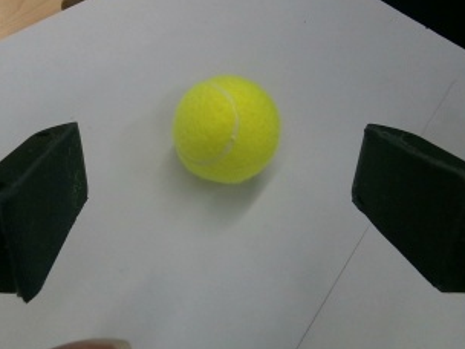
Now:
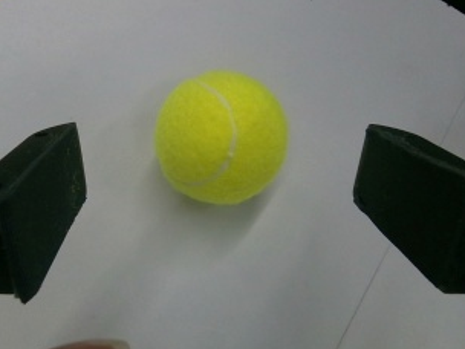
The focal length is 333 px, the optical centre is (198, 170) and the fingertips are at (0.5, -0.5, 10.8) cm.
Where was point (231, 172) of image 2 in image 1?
[234, 152]
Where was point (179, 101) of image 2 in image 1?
[193, 97]
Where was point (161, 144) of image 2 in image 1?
[178, 132]
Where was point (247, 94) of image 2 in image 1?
[246, 91]
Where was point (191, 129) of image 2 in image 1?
[203, 117]
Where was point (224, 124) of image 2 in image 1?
[228, 114]
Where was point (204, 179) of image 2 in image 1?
[212, 158]
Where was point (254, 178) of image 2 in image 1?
[253, 158]
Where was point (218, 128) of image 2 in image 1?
[224, 117]
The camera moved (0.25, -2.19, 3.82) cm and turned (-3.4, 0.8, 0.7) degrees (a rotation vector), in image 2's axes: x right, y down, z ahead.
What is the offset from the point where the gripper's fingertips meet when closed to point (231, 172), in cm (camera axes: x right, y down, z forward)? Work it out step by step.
In image 1: (234, 152)
Lens distortion: small
With the camera's turn undone = (234, 152) rotated by (3.4, -0.8, -0.7) degrees = (229, 132)
Shift in y = 132 − 172 = -40 px
Pixels from centre = 132 − 170 = -38 px
Depth = (focal length × move down − pixels from centre × move ahead) ÷ shift = (333 × (-2.19) − (-38) × 3.82) ÷ (-40) = (-729.27 − (-145.16)) ÷ (-40) = -584.11 ÷ (-40) = 14.6 cm
Right of the camera = (x − centre x) × depth ÷ focal length = (231 − 198) × 14.6 ÷ 333 = 1.4 cm
Down from the camera = (y − centre y) × depth ÷ focal length = (172 − 170) × 14.6 ÷ 333 = 0.1 cm
From the fingertips = (right, down, depth) − fingertips = (1.4, 0.1, 14.6) − (0.5, -0.5, 10.8) = (0.9, 0.6, 3.8) cm
Would closing now pinch that exact spot? no
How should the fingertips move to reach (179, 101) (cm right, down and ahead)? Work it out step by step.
In image 1: (193, 97)
Lens distortion: small
With the camera's turn undone = (193, 97) rotated by (3.4, -0.8, -0.7) degrees = (187, 76)
Shift in y = 76 − 101 = -25 px
Pixels from centre = 76 − 170 = -94 px
Depth = (focal length × move down − pixels from centre × move ahead) ÷ shift = (333 × (-2.19) − (-94) × 3.82) ÷ (-25) = (-729.27 − (-359.08)) ÷ (-25) = -370.19 ÷ (-25) = 14.8 cm
Right of the camera = (x − centre x) × depth ÷ focal length = (179 − 198) × 14.8 ÷ 333 = -0.8 cm
Down from the camera = (y − centre y) × depth ÷ focal length = (101 − 170) × 14.8 ÷ 333 = -3.1 cm
From the fingertips = (right, down, depth) − fingertips = (-0.8, -3.1, 14.8) − (0.5, -0.5, 10.8) = (-1.3, -2.6, 4.0) cm
Would closing now pinch that exact spot? no
